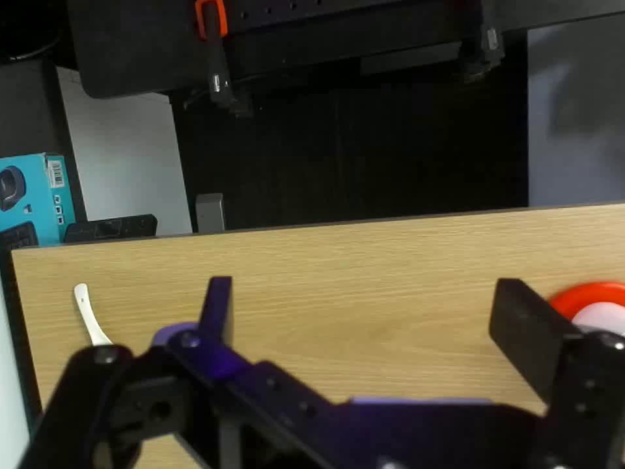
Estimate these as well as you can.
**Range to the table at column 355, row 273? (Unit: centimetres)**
I'd estimate 57 centimetres.

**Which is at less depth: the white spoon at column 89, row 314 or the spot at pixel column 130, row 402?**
The spot at pixel column 130, row 402, I think.

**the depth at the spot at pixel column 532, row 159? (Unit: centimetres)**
About 116 centimetres.

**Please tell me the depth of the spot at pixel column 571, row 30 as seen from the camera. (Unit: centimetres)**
Around 90 centimetres.

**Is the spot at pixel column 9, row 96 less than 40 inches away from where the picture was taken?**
Yes

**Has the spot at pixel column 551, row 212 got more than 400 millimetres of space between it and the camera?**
Yes

